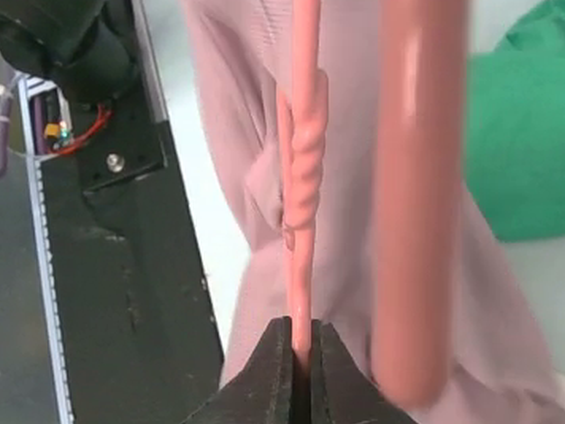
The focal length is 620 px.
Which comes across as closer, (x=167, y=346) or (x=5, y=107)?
(x=167, y=346)

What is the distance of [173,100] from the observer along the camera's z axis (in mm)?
526

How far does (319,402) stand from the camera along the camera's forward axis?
3.63 inches

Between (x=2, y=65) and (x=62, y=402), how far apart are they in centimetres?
32.3

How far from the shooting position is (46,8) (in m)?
0.421

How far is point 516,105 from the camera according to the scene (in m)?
0.399

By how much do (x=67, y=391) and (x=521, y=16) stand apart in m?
0.437

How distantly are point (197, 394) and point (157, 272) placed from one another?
0.098m

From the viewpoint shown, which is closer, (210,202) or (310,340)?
(310,340)

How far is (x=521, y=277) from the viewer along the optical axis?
15.72 inches

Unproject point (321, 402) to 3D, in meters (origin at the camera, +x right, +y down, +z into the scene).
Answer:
(0.006, 0.029, 0.092)

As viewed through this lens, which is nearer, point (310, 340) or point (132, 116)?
point (310, 340)

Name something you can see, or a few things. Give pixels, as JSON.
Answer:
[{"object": "hanger", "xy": [407, 113]}]

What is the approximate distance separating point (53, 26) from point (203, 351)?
24.0 centimetres

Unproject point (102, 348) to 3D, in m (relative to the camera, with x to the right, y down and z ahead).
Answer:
(-0.132, 0.100, 0.454)

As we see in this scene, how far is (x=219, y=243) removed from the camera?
18.33 inches

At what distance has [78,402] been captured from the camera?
443mm

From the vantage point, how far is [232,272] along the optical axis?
454mm
